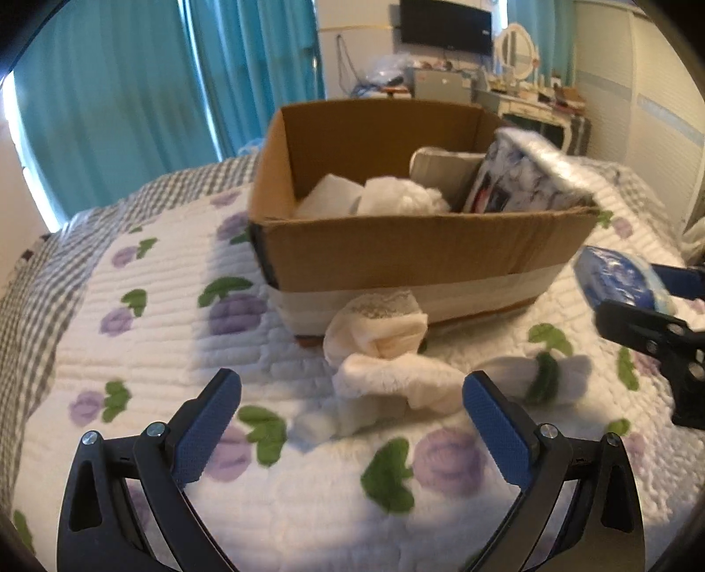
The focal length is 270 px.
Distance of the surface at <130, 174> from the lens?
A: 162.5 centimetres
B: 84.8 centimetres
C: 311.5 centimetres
B
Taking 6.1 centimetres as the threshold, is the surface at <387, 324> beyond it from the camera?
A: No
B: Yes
B
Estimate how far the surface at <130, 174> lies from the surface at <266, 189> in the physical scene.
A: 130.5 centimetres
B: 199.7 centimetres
A
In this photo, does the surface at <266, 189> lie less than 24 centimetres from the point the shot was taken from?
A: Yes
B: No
A
